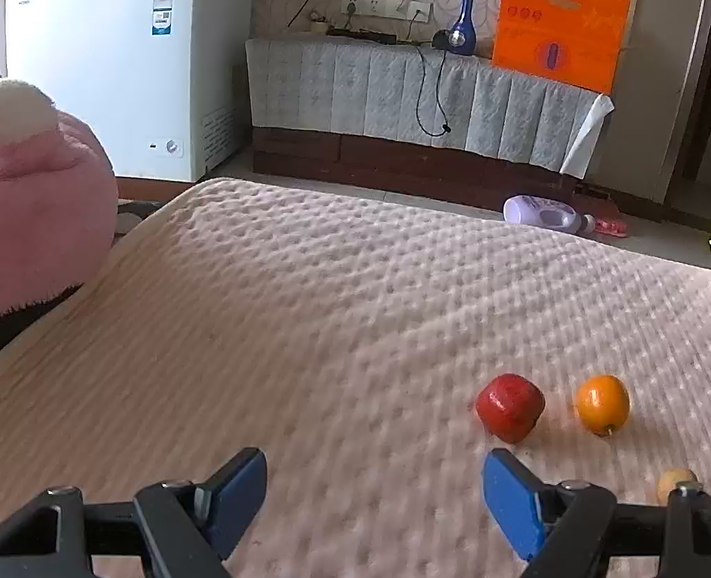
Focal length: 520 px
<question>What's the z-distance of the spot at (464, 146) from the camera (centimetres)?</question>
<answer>168.4 centimetres from the camera.</answer>
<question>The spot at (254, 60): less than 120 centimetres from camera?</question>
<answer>No</answer>
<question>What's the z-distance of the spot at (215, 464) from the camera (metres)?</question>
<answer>Looks like 0.228 metres.</answer>
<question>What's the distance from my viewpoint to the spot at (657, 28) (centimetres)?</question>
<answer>Estimated at 163.7 centimetres.</answer>
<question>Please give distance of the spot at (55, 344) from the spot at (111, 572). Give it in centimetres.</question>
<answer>That's roughly 17.0 centimetres.</answer>
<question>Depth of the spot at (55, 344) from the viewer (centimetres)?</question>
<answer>Estimated at 28.6 centimetres.</answer>
